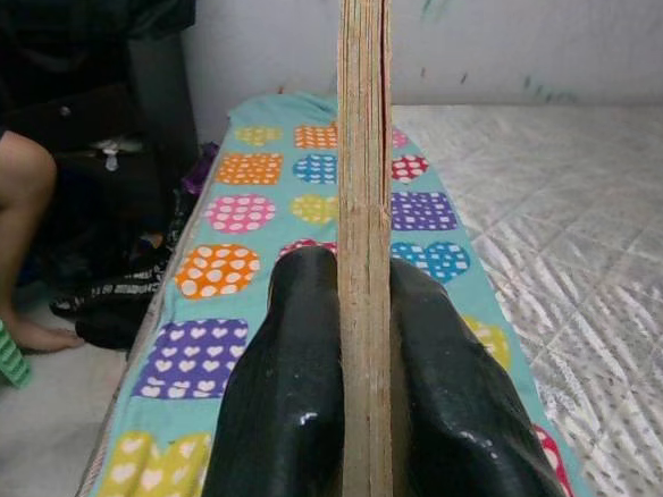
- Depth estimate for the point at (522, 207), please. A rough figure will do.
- 0.85 m
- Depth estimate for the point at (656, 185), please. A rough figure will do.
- 0.92 m
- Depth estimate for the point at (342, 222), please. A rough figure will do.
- 0.08 m
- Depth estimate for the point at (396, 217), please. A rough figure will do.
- 0.81 m
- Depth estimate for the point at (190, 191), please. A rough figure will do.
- 1.14 m
